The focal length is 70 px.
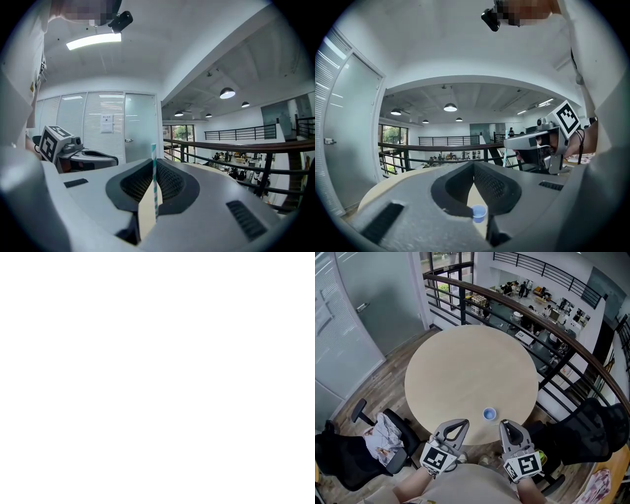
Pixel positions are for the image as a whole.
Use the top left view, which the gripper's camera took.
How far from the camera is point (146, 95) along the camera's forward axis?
2.157 meters

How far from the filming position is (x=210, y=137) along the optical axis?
6.199m

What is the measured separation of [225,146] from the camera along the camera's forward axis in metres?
0.667

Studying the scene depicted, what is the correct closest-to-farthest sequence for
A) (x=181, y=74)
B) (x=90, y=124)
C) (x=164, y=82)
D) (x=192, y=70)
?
(x=192, y=70)
(x=181, y=74)
(x=90, y=124)
(x=164, y=82)

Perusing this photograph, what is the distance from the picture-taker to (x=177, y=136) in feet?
20.376

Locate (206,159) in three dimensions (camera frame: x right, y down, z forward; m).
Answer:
(0.725, 0.507, 0.904)

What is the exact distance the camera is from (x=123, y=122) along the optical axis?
6.146 feet

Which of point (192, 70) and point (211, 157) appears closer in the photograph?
point (192, 70)

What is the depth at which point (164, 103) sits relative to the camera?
2407 millimetres

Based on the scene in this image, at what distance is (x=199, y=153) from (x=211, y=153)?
202.7 centimetres

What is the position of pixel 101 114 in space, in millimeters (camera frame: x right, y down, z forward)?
(-1459, -272, 1705)

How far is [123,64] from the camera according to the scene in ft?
6.563

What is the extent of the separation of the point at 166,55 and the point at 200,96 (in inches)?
141.12

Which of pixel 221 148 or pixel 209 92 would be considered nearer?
pixel 221 148

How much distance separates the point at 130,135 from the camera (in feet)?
6.273

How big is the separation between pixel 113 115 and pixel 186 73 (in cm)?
193.3

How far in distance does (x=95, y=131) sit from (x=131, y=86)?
1.598 m
